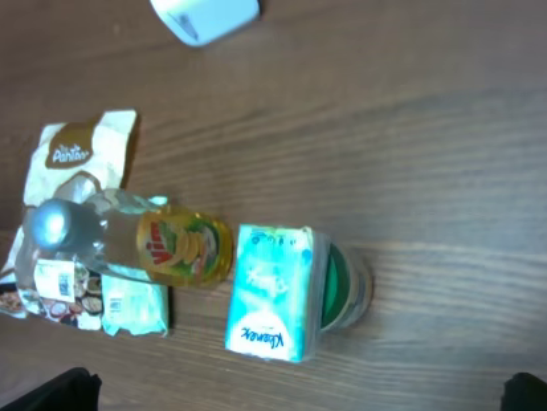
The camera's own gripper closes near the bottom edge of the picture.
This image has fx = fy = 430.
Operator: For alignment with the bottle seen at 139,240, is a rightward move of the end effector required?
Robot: No
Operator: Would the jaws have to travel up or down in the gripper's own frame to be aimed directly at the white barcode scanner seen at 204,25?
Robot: Move up.
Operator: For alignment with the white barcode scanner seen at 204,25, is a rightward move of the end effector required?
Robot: No
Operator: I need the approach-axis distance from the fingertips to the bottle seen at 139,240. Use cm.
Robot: It's 18.6 cm.
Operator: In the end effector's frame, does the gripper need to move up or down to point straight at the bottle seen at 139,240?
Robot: Move the gripper down.
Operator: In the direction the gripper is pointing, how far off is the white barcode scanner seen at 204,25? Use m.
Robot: The white barcode scanner seen at 204,25: 0.384 m.
